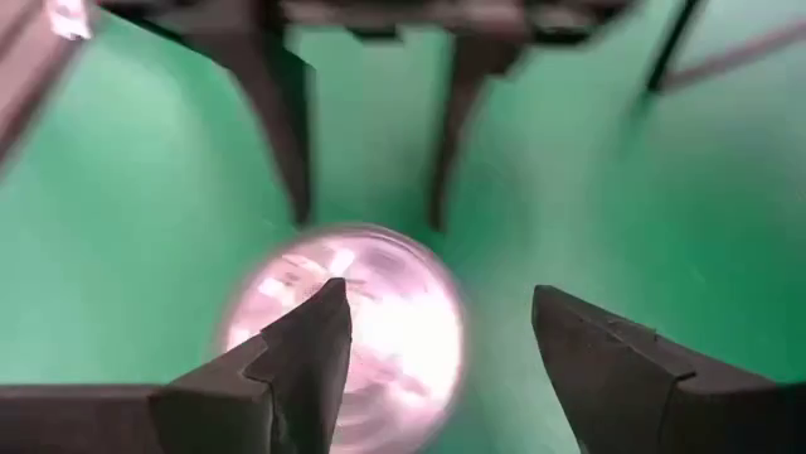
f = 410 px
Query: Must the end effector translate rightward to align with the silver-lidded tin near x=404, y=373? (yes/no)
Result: no
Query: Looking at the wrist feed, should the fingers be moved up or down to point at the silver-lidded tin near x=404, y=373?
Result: Nudge it down.
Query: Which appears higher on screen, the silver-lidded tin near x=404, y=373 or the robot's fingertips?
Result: The robot's fingertips are higher in the photo.
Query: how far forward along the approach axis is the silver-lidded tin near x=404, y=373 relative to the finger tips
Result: 2.5 cm in the pointing direction.
